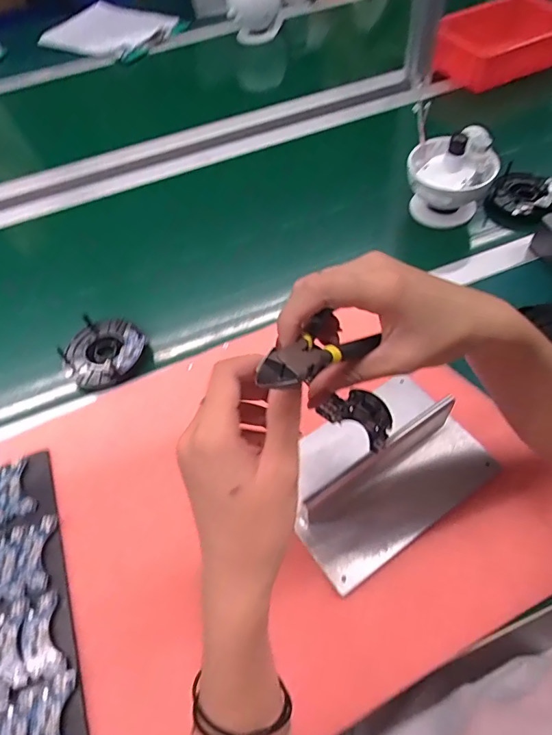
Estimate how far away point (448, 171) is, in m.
0.622
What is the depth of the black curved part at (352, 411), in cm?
31.6
